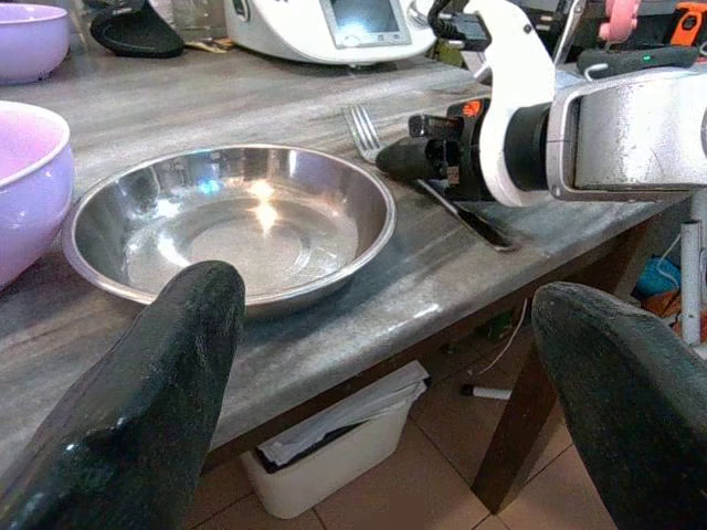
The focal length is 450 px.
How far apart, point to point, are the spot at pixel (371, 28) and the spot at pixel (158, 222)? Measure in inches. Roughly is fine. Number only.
18

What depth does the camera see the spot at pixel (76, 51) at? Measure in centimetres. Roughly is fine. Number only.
59

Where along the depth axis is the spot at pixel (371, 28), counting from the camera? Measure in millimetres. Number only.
570

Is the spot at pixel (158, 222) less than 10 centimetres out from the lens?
no

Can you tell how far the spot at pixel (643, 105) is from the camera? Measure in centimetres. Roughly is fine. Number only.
18

